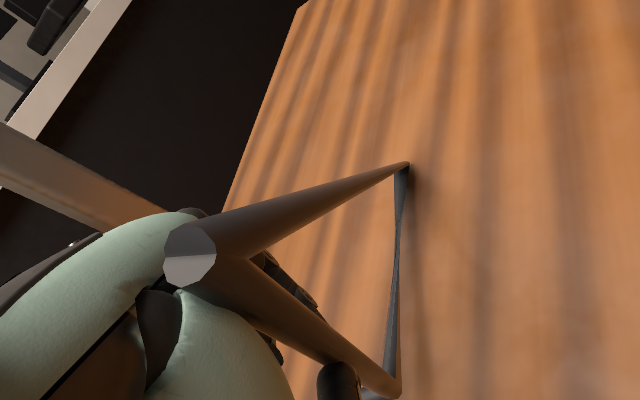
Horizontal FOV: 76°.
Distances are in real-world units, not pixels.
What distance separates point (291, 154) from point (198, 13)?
2282mm

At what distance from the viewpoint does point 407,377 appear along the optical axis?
0.22 meters

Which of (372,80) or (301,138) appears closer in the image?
(372,80)

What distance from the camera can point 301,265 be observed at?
1.072ft

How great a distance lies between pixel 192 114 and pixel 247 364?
2.27 meters

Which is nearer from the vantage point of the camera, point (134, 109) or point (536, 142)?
point (536, 142)

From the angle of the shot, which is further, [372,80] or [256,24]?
[256,24]

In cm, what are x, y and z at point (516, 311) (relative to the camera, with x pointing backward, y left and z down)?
(-19.8, -9.6, 5.4)

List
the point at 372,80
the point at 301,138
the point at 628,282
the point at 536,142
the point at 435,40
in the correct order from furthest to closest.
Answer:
1. the point at 301,138
2. the point at 372,80
3. the point at 435,40
4. the point at 536,142
5. the point at 628,282

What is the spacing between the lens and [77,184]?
307mm

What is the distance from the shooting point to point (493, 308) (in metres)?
0.21

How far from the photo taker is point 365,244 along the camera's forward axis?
290 millimetres

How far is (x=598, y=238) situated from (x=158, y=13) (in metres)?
2.42

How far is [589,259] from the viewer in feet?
0.62

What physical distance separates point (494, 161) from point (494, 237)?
0.05 meters

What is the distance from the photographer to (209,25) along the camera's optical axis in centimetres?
239.4

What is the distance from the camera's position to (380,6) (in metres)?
0.46

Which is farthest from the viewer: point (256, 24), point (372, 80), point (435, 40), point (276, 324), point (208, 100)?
point (256, 24)

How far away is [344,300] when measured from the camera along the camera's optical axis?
0.909 ft

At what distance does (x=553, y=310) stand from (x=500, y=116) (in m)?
0.13

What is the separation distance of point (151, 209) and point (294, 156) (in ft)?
0.49

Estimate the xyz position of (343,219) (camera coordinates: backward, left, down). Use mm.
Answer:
(-320, -18, 15)

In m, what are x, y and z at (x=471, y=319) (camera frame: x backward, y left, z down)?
(-0.211, -0.079, 0.062)
